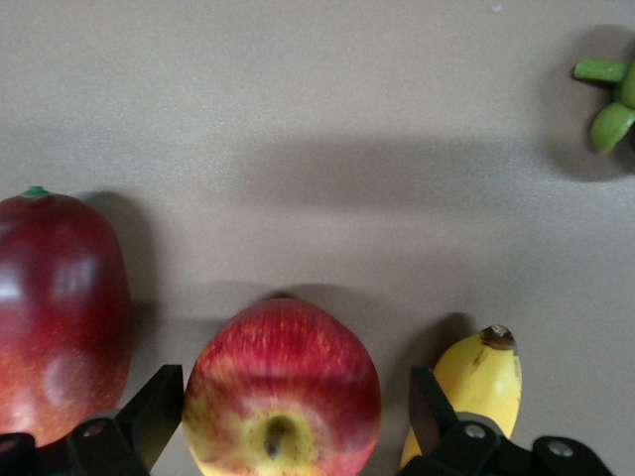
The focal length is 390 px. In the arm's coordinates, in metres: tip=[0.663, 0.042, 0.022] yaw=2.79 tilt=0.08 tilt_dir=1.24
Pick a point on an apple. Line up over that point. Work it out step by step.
Apple: at (283, 398)
Going straight down, the gripper lands at: (296, 387)
Offset right in the picture ≈ -0.001 m
Offset up in the picture ≈ 0.018 m, after correcting for the viewing angle (in raw pixels, the point is below the landing spot)
Picture right, in the arm's axes = (cos(yaw), sin(yaw)) = (cos(2.79), sin(2.79)) = (-0.939, 0.344)
Picture up, in the arm's axes = (-sin(yaw), cos(yaw)) = (-0.344, -0.939)
Move = offset right × picture right + offset up × picture up = -0.001 × (-0.939, 0.344) + 0.018 × (-0.344, -0.939) = (-0.005, -0.017) m
Goal = tip + move = (0.663, 0.042) + (-0.005, -0.017) = (0.658, 0.025) m
Distance to move = √((-0.005)² + (-0.017)²) = 0.018 m
Already lined up (within 0.02 m)? 0.018 < 0.02, so yes
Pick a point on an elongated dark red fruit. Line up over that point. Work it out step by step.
Elongated dark red fruit: at (60, 317)
Going straight down, the gripper lands at: (296, 387)
Offset right in the picture ≈ -0.079 m
Offset up in the picture ≈ 0.042 m
Picture right, in the arm's axes = (cos(yaw), sin(yaw)) = (cos(2.79), sin(2.79)) = (-0.939, 0.344)
Picture up, in the arm's axes = (-sin(yaw), cos(yaw)) = (-0.344, -0.939)
Move = offset right × picture right + offset up × picture up = -0.079 × (-0.939, 0.344) + 0.042 × (-0.344, -0.939) = (0.060, -0.067) m
Goal = tip + move = (0.663, 0.042) + (0.060, -0.067) = (0.723, -0.025) m
Distance to move = √(0.060² + (-0.067)²) = 0.090 m
Already lined up (within 0.02 m)? 0.090 ≥ 0.02, so no
